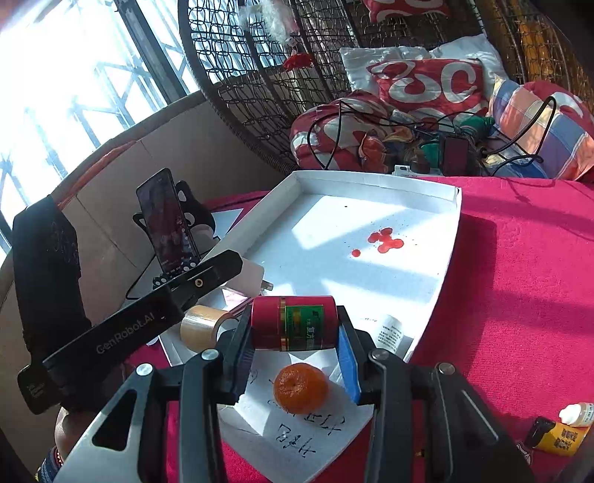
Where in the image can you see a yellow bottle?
(561, 438)

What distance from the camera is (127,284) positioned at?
39.1 cm

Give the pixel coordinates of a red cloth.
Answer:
(520, 297)

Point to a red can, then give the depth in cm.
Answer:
[293, 323], 10.0 cm

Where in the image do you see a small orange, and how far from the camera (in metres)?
(301, 388), 0.138 metres

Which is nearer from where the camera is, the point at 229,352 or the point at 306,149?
the point at 229,352

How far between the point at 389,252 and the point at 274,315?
164 mm

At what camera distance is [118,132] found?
0.484 meters

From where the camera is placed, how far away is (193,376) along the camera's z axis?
0.062 m

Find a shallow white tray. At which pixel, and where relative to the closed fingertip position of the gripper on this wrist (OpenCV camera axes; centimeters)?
[384,278], offset (8.4, -1.0, 7.6)

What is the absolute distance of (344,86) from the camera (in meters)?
0.599

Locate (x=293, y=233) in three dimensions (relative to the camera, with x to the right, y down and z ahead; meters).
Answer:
(-0.002, -0.024, 0.307)

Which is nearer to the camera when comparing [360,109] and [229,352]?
[229,352]

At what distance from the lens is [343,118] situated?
361mm

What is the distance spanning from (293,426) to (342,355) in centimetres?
11.2

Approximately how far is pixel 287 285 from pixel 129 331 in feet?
0.615

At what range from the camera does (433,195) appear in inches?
8.62

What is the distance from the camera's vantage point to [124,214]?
38.0 cm

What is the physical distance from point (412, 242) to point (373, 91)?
0.574 m

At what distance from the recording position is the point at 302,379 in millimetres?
143

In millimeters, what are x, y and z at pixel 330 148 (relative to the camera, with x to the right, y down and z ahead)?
(59, -170, 350)

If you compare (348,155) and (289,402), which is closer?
(289,402)
